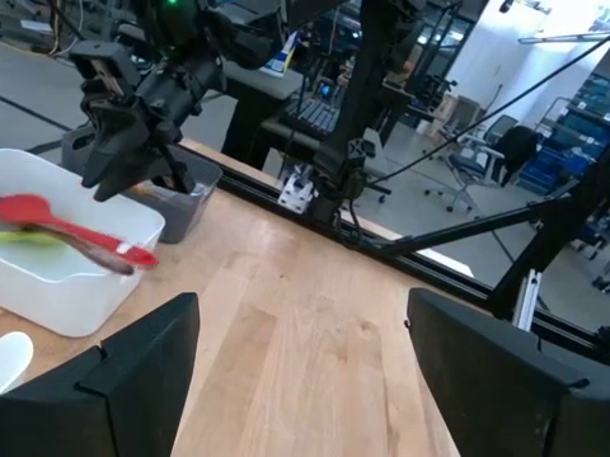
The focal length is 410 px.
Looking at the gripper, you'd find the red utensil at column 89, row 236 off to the left in this shot.
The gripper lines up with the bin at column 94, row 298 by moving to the left.
